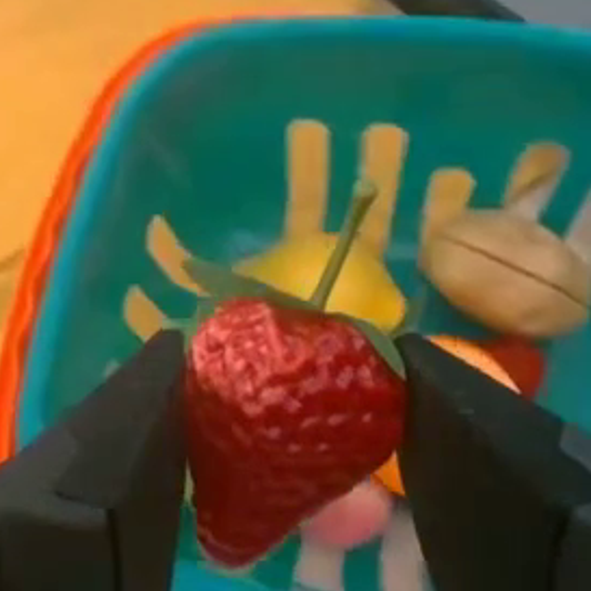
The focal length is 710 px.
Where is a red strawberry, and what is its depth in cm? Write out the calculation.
Position in the image: (291, 384)
Edges: (200, 329), (330, 501)
Size in the image = sqrt((330 - 200)^2 + (501 - 329)^2) = 216 px
Actual size ≈ 2.9 cm
Depth = focal length * actual size / size in the image = 710 * 2.9 / 216 = 9.5 cm
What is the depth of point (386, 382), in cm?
9.4
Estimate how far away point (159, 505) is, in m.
0.08
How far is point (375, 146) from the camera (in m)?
0.24
